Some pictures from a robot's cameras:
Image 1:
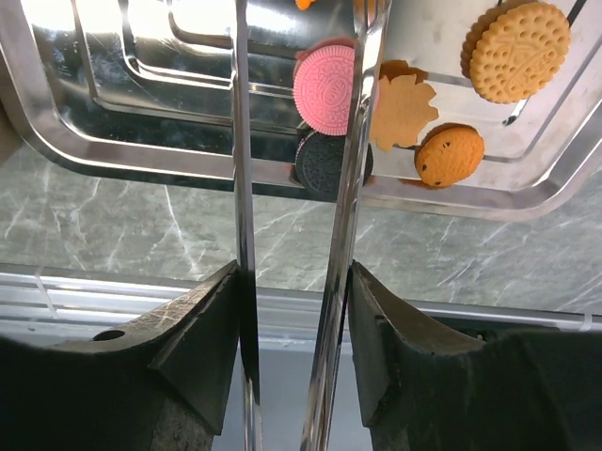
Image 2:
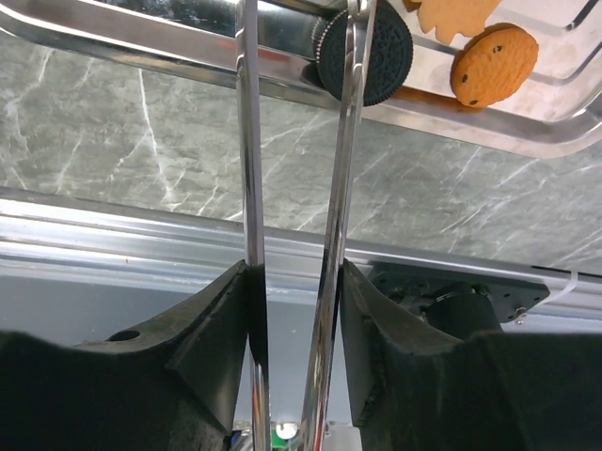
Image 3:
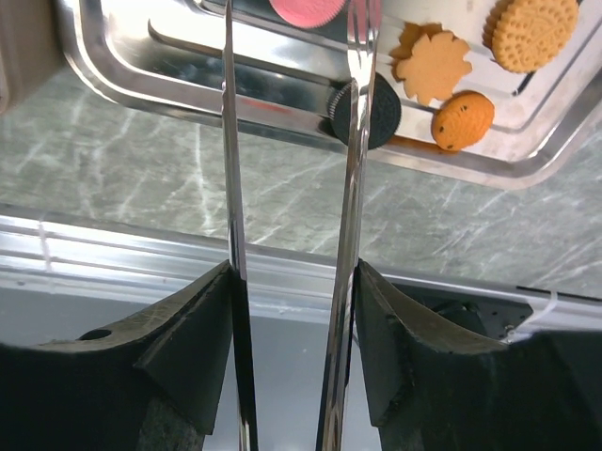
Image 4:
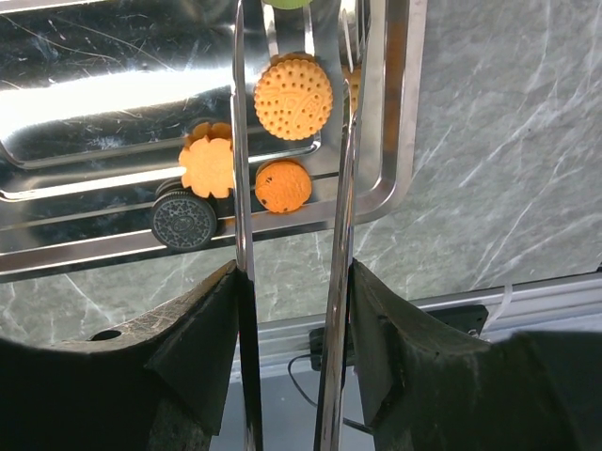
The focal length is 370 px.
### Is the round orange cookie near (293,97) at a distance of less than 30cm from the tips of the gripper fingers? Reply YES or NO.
YES

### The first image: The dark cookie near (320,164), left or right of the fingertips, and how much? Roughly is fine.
Right: 1cm

